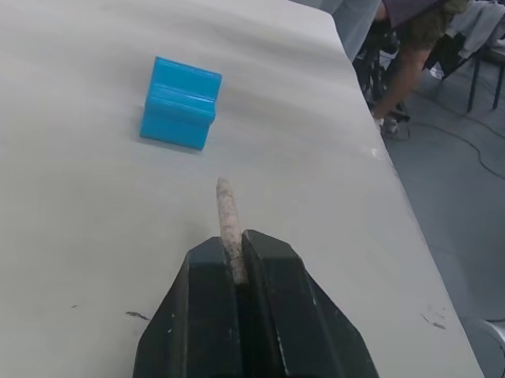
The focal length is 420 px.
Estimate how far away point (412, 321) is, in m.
0.130
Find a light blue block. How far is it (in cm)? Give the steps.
Position in the image: (180, 102)
Opposite edges: (171, 143), (190, 65)
Span in pixels = √((190 − 171)² + (143 − 65)²) = 80 px
True span ≈ 3.4 cm
Depth = focal length × true span / span in pixels = 420 × 3.4 / 80 = 17.9 cm
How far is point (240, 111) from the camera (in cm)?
22.0
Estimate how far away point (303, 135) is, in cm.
21.7
